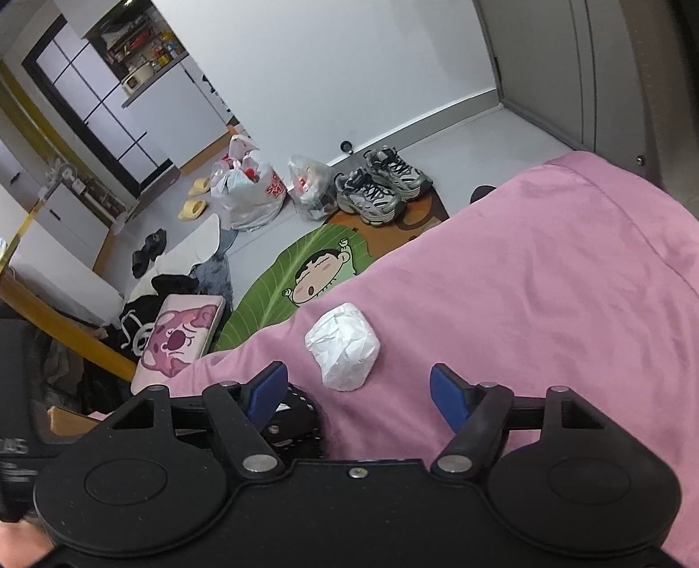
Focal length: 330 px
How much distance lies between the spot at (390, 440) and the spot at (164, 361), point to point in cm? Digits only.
94.6
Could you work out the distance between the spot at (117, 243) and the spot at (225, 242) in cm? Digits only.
159.5
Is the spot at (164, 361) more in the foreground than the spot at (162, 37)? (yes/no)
Yes
